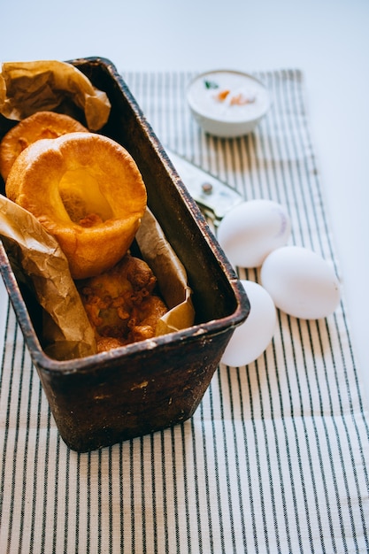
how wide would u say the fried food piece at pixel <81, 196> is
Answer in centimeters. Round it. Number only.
8
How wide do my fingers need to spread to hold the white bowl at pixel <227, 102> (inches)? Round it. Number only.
3
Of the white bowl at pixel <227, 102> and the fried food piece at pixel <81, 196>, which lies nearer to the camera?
fried food piece
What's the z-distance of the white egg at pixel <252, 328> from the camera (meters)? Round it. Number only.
0.54
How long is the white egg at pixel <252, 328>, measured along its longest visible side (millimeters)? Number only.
52
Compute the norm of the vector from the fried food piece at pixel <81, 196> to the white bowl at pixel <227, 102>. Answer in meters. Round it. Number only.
0.22
